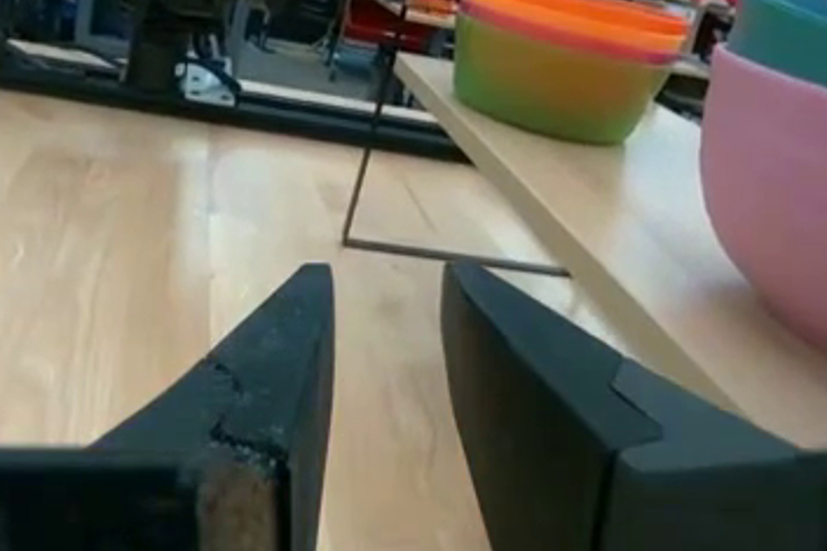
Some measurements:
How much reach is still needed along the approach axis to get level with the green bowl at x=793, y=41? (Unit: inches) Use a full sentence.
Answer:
Moving straight along its axis, the tool tip reaches the level of the green bowl at x=793, y=41 after 3.6 in.
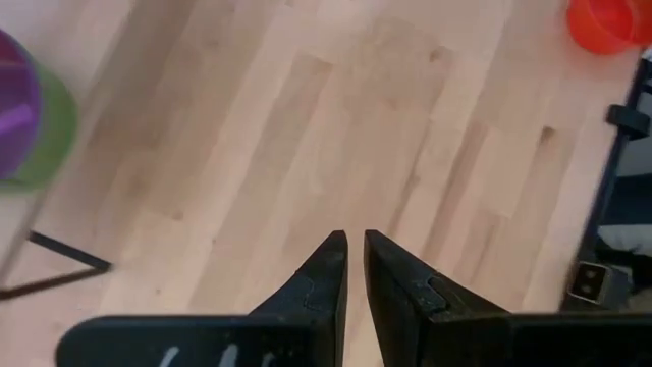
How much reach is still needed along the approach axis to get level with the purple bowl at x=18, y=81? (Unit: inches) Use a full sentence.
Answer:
Moving straight along its axis, the tool tip reaches the level of the purple bowl at x=18, y=81 after 4.9 in.
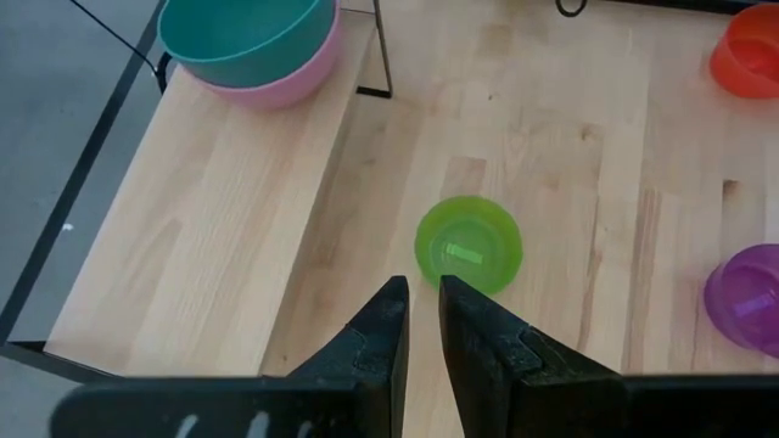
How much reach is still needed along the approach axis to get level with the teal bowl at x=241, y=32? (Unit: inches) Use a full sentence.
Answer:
Moving straight along its axis, the tool tip reaches the level of the teal bowl at x=241, y=32 after 12.5 in.
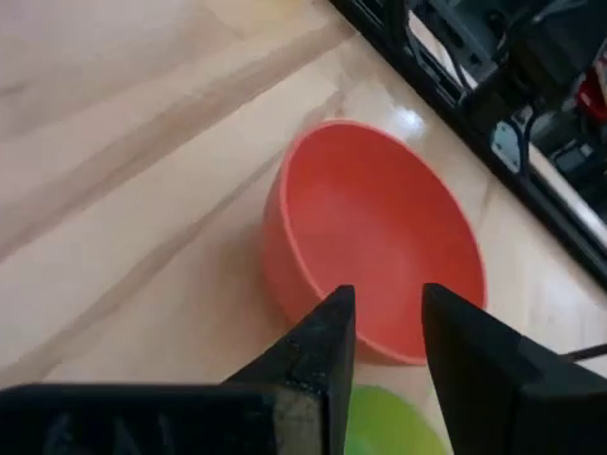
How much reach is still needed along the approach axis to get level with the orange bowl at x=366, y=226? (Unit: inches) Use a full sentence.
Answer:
Moving straight along its axis, the tool tip reaches the level of the orange bowl at x=366, y=226 after 7.1 in.
